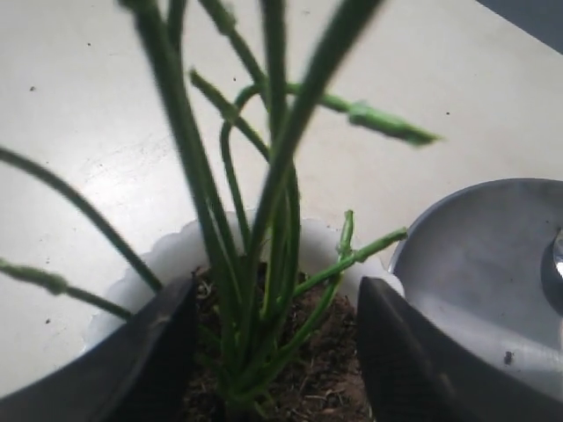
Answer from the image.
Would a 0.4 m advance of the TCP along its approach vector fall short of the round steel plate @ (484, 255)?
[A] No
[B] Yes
[A]
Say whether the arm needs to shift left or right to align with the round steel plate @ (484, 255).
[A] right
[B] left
[A]
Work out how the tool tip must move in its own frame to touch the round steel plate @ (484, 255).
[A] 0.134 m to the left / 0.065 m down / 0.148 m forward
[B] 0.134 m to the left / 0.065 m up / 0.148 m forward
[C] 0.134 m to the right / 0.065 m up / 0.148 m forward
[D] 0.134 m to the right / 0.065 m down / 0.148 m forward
[D]
